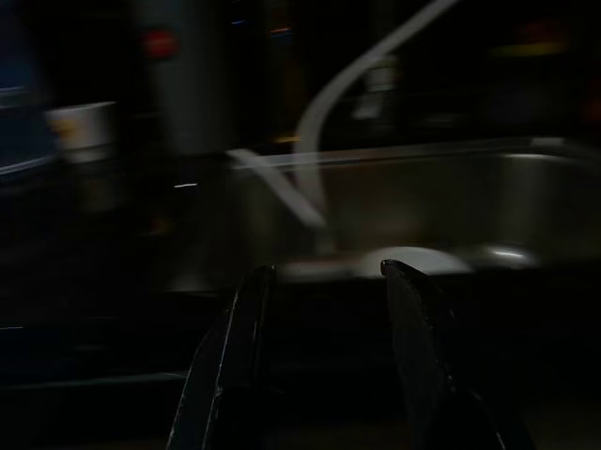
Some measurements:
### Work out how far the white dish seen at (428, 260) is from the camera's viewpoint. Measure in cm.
The depth is 59.0cm.

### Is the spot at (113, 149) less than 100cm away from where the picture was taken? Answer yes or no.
yes

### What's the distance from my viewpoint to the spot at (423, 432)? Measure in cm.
7.4cm, roughly.

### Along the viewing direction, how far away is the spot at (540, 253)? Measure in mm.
Close to 577mm.

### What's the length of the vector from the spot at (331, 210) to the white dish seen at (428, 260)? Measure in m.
About 0.170m.

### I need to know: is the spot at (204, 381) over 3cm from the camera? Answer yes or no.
yes

